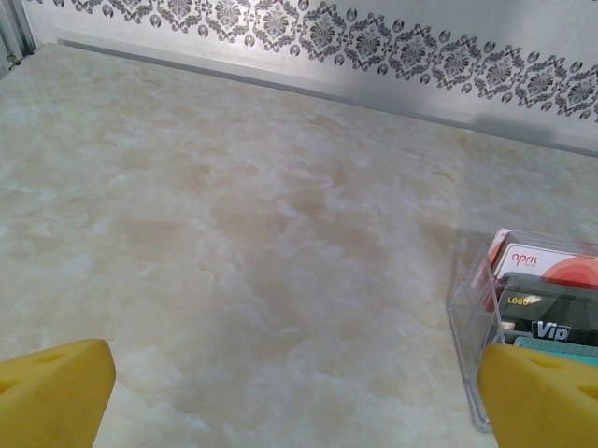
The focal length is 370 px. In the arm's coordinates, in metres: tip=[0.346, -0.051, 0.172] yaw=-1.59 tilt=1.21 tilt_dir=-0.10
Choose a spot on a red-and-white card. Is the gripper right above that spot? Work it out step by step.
Red-and-white card: at (551, 266)
Where the gripper would land: below the picture
Offset right in the picture: about 0.205 m
Offset up in the picture: about 0.120 m
Picture right, in the arm's axes = (cos(yaw), sin(yaw)) = (cos(-1.59), sin(-1.59)) = (-0.019, -1.000)
Picture up, in the arm's axes = (-sin(yaw), cos(yaw)) = (1.000, -0.019)
Move = offset right * picture right + offset up * picture up = 0.205 * (-0.019, -1.000) + 0.120 * (1.000, -0.019) = (0.116, -0.207) m
Goal = tip + move = (0.346, -0.051) + (0.116, -0.207) = (0.462, -0.258) m
Distance to move = sqrt(0.116^2 + (-0.207)^2) = 0.237 m
Lined up (within 0.02 m)? 0.237 >= 0.02, so no
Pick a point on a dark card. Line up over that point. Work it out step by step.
Dark card: at (551, 313)
Where the gripper would land: below the picture
Offset right in the picture: about 0.203 m
Offset up in the picture: about 0.092 m
Picture right, in the arm's axes = (cos(yaw), sin(yaw)) = (cos(-1.59), sin(-1.59)) = (-0.019, -1.000)
Picture up, in the arm's axes = (-sin(yaw), cos(yaw)) = (1.000, -0.019)
Move = offset right * picture right + offset up * picture up = 0.203 * (-0.019, -1.000) + 0.092 * (1.000, -0.019) = (0.088, -0.205) m
Goal = tip + move = (0.346, -0.051) + (0.088, -0.205) = (0.434, -0.256) m
Distance to move = sqrt(0.088^2 + (-0.205)^2) = 0.223 m
Lined up already (within 0.02 m)? 0.223 >= 0.02, so no
